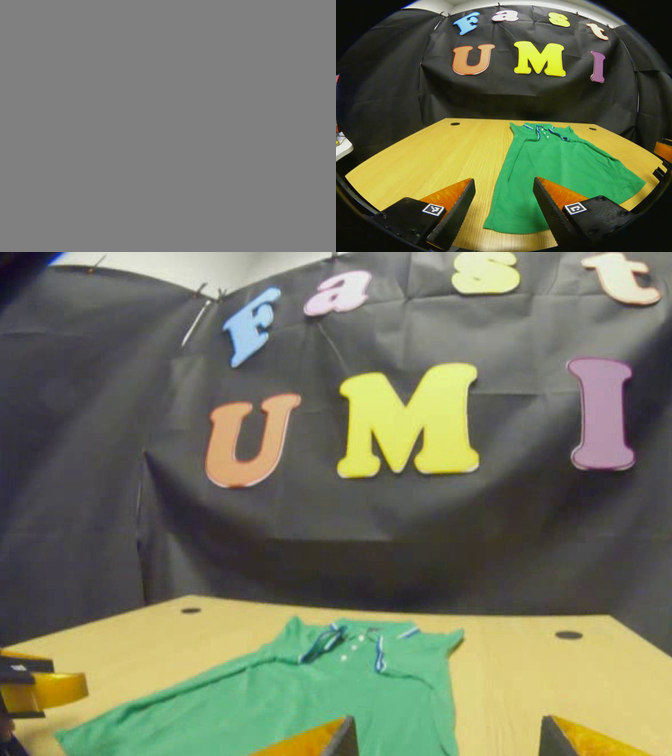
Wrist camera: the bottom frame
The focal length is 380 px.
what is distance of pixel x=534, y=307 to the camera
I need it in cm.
Roughly 75.4 cm.
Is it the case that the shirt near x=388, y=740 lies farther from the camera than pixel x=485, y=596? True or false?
false
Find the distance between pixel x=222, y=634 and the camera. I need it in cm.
Estimated at 62.7 cm.
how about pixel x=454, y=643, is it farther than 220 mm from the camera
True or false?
true
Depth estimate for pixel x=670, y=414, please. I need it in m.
0.550 m.
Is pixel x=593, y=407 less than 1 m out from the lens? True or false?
true
